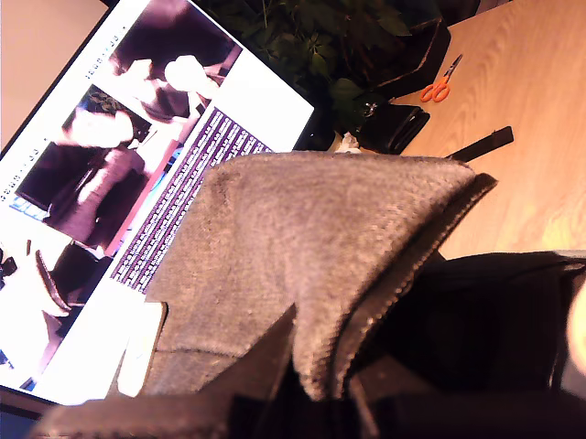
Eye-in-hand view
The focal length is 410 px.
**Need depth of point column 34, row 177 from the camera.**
It's roughly 0.488 m from the lens.

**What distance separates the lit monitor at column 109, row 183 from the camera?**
It's about 0.528 m away.

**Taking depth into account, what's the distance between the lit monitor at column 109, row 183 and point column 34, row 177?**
My estimate is 0.080 m.

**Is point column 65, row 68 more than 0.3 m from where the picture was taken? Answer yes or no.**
yes

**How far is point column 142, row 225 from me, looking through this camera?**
Depth: 0.548 m.

